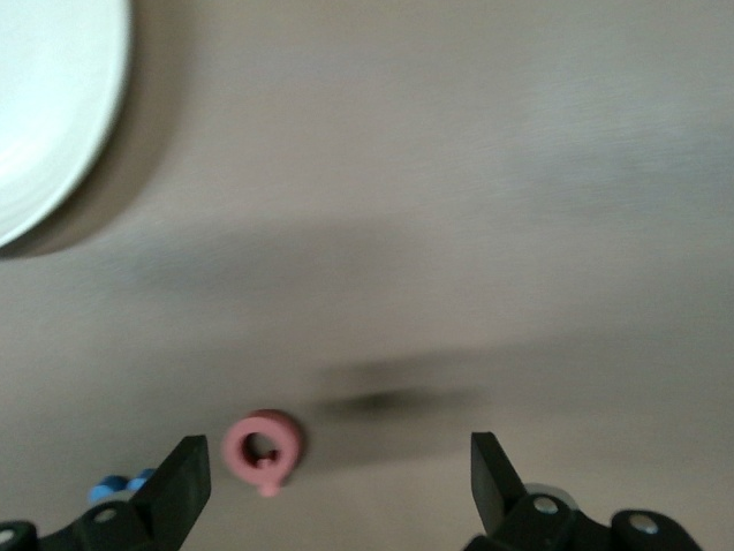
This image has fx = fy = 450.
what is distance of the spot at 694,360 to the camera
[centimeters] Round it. 19 cm
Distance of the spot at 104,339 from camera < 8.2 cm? no
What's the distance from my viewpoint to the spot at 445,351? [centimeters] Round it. 20 cm
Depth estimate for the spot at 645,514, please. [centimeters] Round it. 10 cm
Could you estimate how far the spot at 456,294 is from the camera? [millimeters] 192 mm
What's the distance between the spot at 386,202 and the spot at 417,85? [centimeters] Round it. 5 cm
